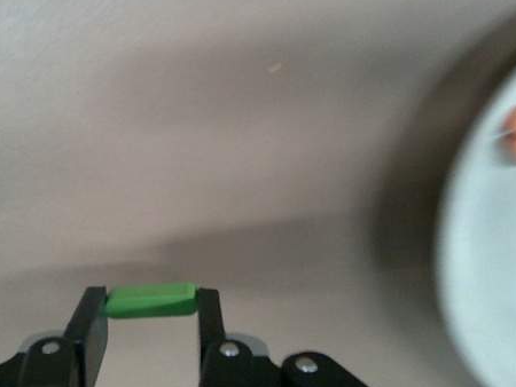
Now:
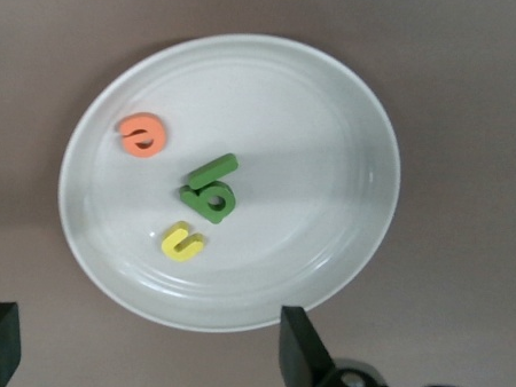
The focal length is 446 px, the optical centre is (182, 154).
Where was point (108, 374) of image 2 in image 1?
out of view
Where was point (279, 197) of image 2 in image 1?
out of view
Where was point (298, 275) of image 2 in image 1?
out of view
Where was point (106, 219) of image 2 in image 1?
[471, 273]
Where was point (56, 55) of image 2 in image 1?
[404, 32]
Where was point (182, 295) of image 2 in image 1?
out of view
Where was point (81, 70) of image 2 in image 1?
[439, 50]
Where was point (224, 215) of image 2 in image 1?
out of view
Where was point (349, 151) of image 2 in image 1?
out of view
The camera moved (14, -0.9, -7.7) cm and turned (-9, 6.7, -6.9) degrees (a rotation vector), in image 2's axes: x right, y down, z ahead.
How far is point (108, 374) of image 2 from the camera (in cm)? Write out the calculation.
Match in image 1: out of view, so can't triangulate
Estimated depth ≈ 34.9 cm
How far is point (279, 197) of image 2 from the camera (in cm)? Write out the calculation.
Match in image 1: out of view, so can't triangulate
Estimated depth ≈ 28.3 cm
